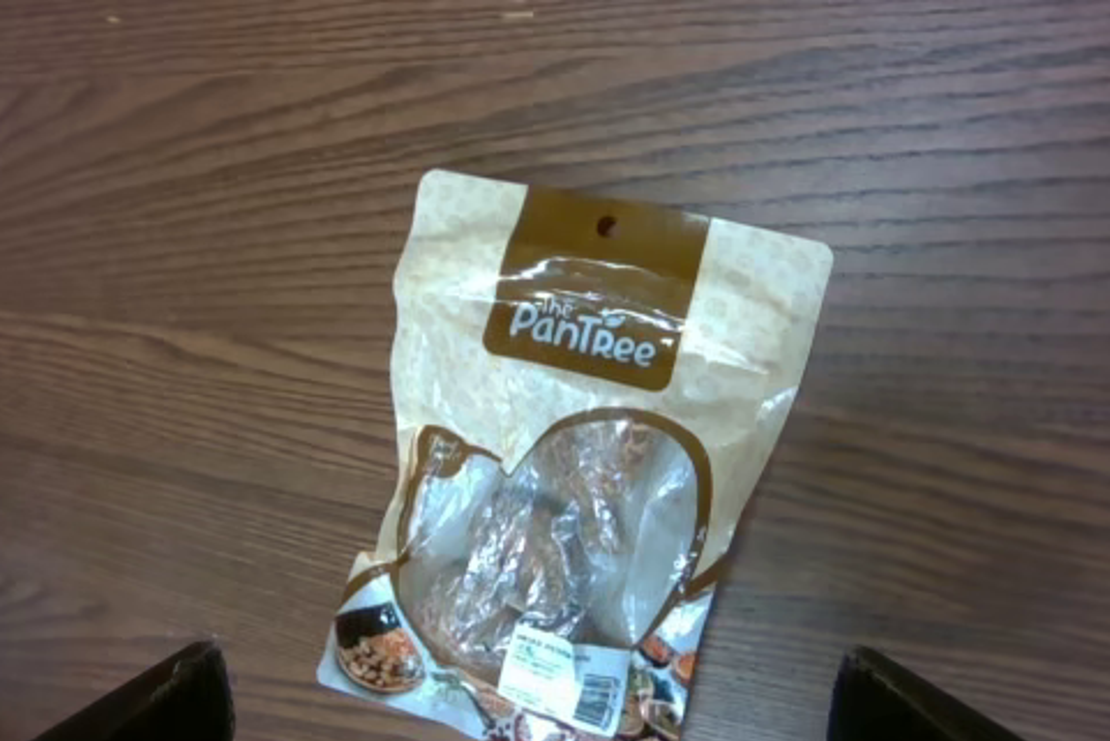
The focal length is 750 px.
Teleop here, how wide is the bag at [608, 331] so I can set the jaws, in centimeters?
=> 14.1 cm
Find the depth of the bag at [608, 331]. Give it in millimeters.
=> 271 mm
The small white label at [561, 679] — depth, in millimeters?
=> 293 mm
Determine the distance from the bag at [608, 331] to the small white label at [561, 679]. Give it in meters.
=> 0.137 m
